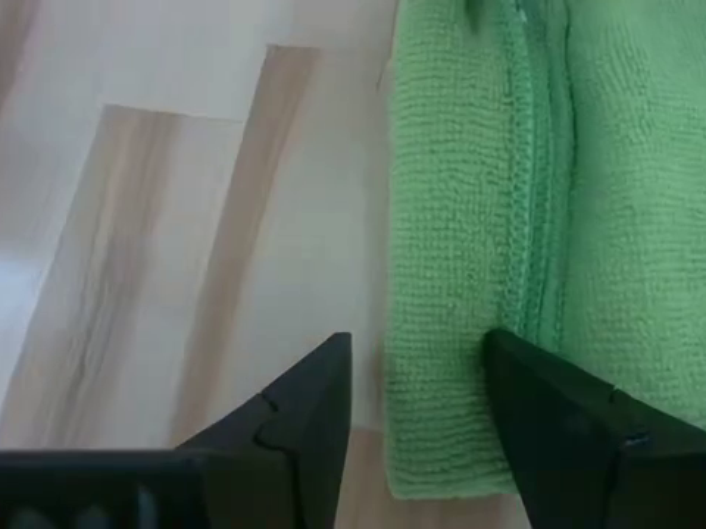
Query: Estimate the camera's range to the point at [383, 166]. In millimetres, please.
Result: 125 mm
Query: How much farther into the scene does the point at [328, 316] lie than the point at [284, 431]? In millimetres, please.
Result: 55 mm
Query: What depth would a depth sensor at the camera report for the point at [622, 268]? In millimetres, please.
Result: 103 mm
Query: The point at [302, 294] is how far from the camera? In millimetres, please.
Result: 119 mm
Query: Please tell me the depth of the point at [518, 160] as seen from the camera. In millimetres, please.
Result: 109 mm
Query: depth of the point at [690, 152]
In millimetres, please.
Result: 109 mm
